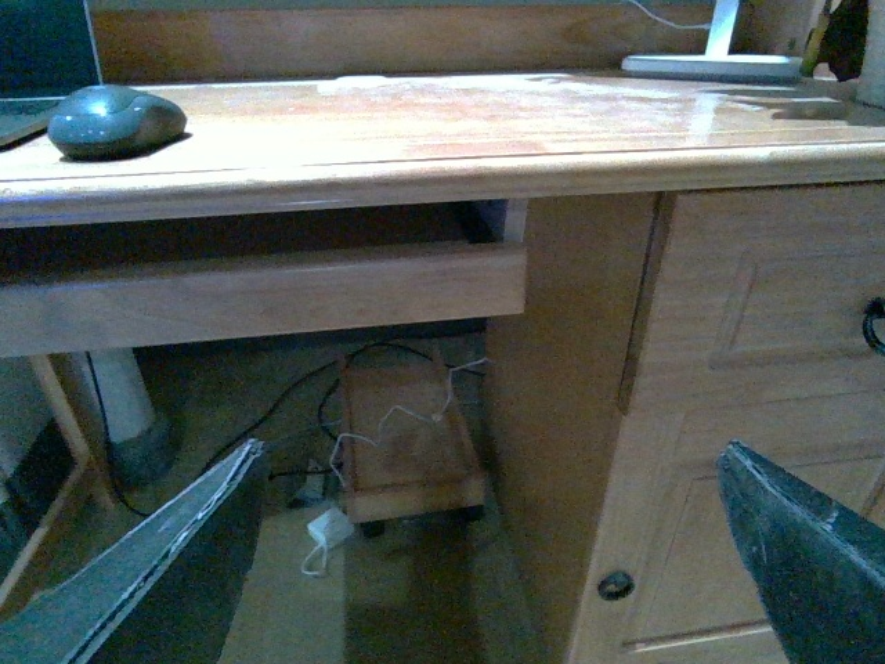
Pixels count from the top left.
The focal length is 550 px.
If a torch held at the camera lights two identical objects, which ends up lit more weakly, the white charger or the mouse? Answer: the white charger
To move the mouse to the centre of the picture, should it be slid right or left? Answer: right
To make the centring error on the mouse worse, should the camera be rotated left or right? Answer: right
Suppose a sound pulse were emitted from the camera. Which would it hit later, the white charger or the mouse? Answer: the white charger
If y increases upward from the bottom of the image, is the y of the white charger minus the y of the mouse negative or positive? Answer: negative
